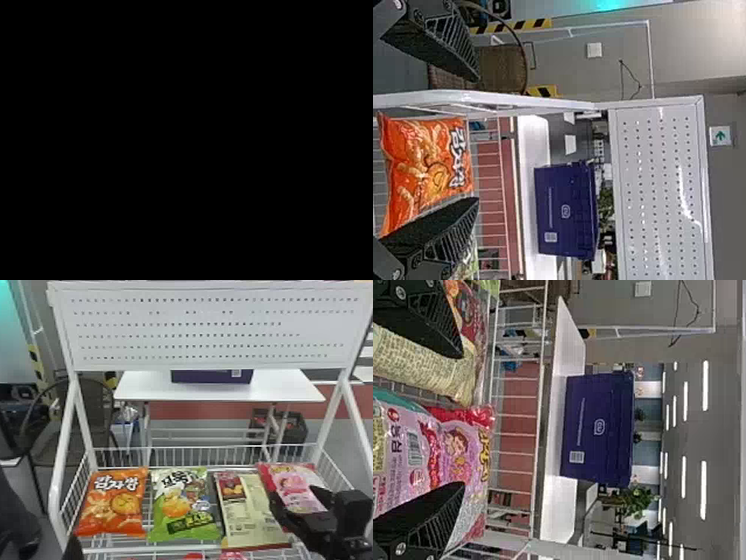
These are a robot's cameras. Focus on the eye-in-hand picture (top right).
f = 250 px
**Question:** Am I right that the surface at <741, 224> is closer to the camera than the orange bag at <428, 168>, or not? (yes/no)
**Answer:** no

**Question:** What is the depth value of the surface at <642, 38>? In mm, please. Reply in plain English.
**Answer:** The surface at <642, 38> has a depth from the camera of 2067 mm.

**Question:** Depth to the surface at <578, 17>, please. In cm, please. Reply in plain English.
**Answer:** The surface at <578, 17> is at a depth of 221.1 cm.

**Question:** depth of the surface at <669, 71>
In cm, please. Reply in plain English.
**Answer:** Along the camera's viewing axis, the surface at <669, 71> is 202.7 cm out.

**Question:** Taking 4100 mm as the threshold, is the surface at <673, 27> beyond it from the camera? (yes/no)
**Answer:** no

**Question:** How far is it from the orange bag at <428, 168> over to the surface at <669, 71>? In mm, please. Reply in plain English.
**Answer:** The distance of the orange bag at <428, 168> from the surface at <669, 71> is about 2098 mm.

